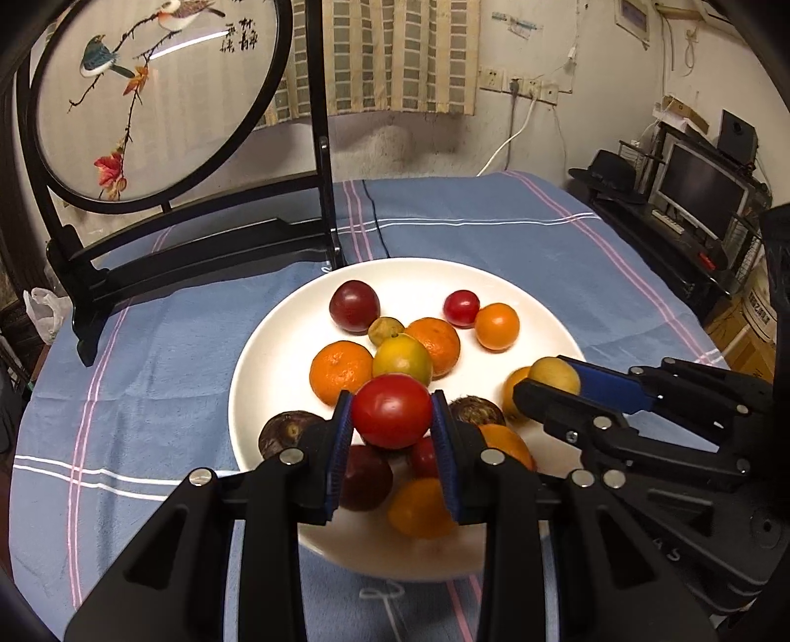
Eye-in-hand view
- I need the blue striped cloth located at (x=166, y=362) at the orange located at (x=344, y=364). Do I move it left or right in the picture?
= right
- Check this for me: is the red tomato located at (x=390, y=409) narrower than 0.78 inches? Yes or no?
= no
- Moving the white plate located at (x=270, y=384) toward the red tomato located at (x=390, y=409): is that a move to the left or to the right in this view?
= right
